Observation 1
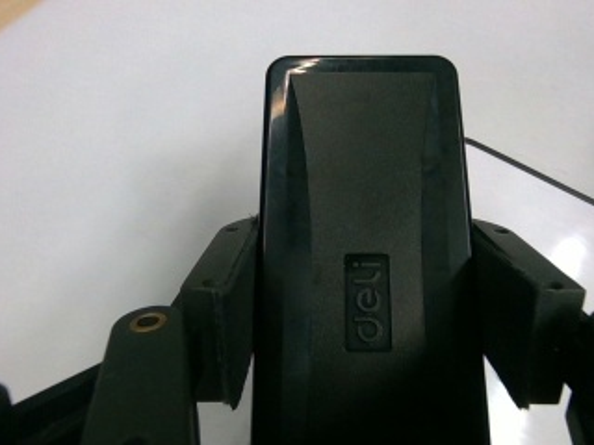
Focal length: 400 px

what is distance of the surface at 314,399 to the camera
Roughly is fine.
7 cm.

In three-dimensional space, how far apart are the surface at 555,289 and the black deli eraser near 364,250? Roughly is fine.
3 cm.

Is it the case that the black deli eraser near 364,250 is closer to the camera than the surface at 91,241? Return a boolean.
True

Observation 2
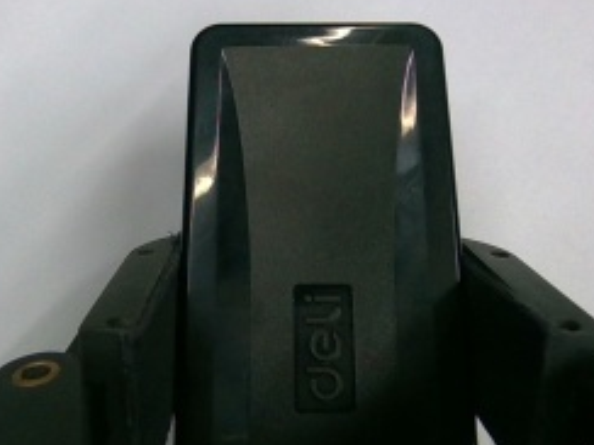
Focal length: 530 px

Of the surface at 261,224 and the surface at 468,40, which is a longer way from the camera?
The surface at 468,40.

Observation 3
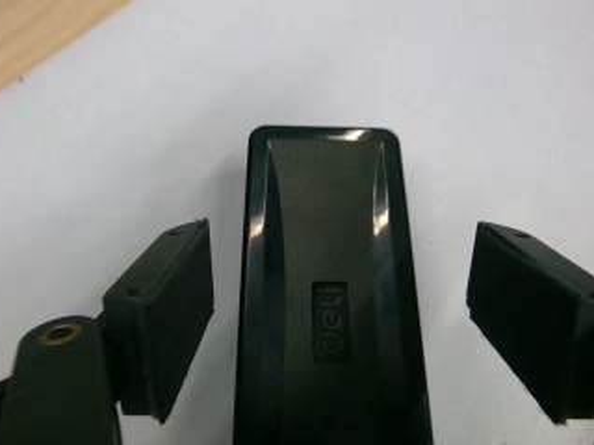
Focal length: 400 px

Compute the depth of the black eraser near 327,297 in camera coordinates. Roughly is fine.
11 cm.

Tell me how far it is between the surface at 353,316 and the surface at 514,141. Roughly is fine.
11 cm.

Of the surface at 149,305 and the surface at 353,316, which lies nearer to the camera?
The surface at 149,305.

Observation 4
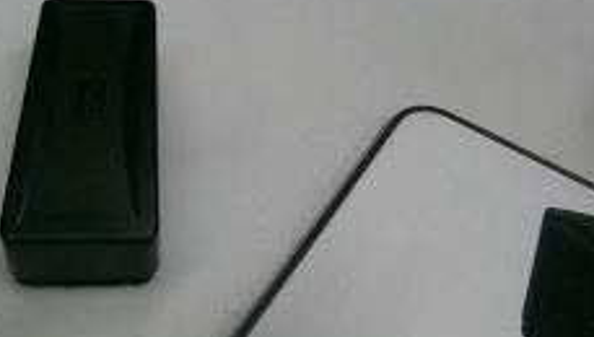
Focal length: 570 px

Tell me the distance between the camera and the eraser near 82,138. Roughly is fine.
19 cm.

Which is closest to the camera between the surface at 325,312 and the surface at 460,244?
The surface at 325,312.

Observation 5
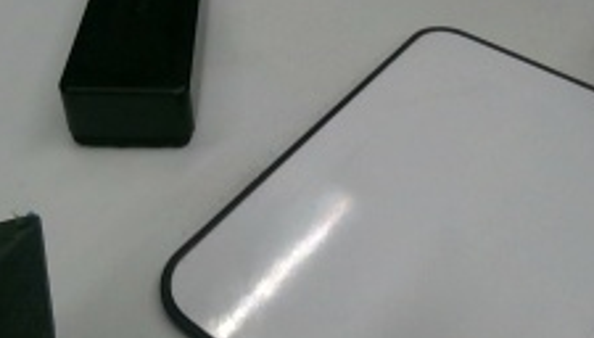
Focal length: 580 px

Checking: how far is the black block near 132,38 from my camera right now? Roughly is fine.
24 cm.

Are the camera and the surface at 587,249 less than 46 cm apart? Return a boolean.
True

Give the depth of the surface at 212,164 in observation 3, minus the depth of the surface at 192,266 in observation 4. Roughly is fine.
-4 cm.

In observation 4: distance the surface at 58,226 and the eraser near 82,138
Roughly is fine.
4 cm.

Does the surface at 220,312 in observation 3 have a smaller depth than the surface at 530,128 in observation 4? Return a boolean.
True

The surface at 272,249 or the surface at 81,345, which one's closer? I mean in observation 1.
The surface at 272,249.

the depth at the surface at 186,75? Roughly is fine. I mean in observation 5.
22 cm.

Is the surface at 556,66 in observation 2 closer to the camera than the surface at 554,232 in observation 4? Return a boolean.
False

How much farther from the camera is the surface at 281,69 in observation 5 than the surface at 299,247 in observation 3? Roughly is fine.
16 cm.

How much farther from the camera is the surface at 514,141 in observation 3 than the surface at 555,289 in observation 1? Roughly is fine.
11 cm.

